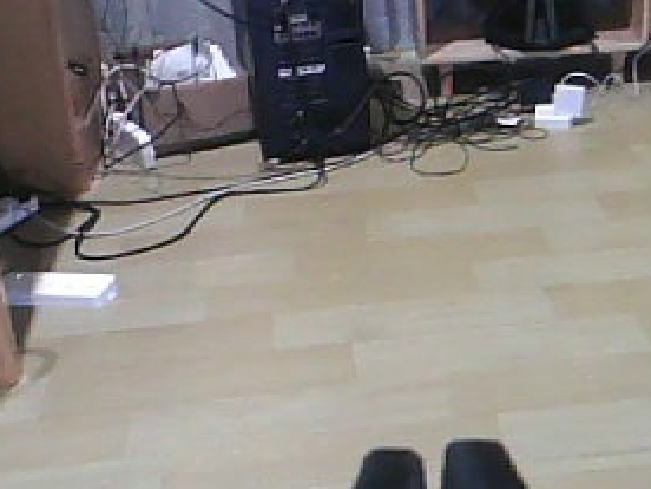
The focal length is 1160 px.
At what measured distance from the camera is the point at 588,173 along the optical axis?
7.999 ft

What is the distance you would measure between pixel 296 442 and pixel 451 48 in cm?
149.9

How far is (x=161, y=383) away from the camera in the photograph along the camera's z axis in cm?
184.6

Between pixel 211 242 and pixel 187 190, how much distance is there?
0.274 m

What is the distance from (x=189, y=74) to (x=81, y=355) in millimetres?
954

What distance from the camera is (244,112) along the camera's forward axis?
2.721 metres

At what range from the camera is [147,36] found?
3205 millimetres

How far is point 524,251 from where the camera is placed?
2.145 metres

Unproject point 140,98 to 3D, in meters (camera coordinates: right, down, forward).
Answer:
(-0.410, -0.327, 2.653)

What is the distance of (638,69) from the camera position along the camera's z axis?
291.5 cm

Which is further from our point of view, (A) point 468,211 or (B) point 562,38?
(B) point 562,38

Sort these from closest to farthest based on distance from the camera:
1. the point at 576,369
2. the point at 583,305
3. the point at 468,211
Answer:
1. the point at 576,369
2. the point at 583,305
3. the point at 468,211

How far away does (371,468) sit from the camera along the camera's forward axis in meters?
0.111

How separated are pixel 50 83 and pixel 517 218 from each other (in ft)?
3.255

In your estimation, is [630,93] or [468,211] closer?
[468,211]

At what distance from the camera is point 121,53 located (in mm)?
2892

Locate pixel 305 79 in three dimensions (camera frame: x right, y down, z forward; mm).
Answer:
(-43, -358, 2536)

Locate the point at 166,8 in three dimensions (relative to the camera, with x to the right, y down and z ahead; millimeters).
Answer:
(-423, -632, 3172)

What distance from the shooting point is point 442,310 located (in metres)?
1.979

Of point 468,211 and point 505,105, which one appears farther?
point 505,105

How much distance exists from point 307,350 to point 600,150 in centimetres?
99.4

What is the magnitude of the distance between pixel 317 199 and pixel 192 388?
702 millimetres

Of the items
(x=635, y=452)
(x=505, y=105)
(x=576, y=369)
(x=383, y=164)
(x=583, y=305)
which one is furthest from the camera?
(x=505, y=105)
